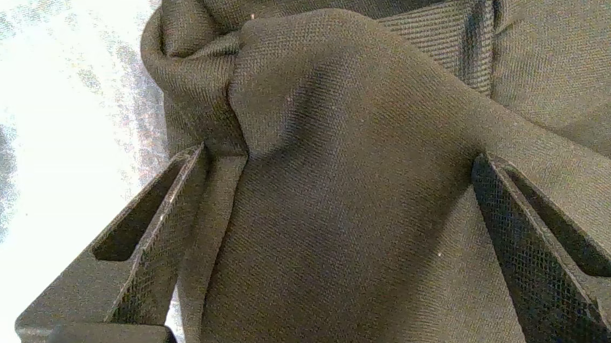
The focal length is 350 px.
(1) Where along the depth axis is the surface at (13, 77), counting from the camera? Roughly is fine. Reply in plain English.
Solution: It's 11 cm away.
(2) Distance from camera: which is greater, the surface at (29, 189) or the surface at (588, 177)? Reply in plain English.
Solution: It's the surface at (588, 177).
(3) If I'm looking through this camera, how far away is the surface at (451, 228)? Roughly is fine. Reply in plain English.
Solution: 13 cm.
